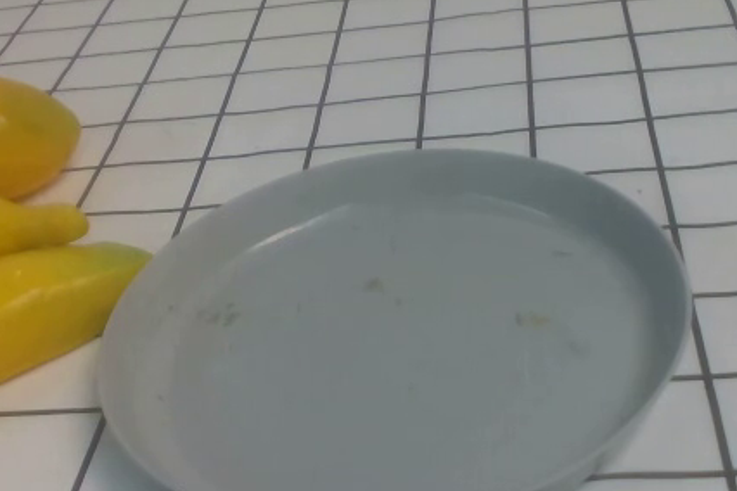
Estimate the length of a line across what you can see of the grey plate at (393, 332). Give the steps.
Actual span: about 18.3 cm
Edge pixels: (99, 389), (693, 310)
Span in pixels = sqrt((693 - 99)^2 + (389 - 310)^2) = 599 px
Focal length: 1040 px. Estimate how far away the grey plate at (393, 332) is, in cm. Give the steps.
Distance = focal length * actual span / span in pixels = 1040 * 18.3 / 599 = 31.8 cm
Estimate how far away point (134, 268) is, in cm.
37.2
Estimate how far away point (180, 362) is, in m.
0.347
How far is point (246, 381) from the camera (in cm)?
33.6
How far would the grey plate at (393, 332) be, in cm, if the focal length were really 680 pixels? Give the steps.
Distance = focal length * actual span / span in pixels = 680 * 18.3 / 599 = 20.8 cm
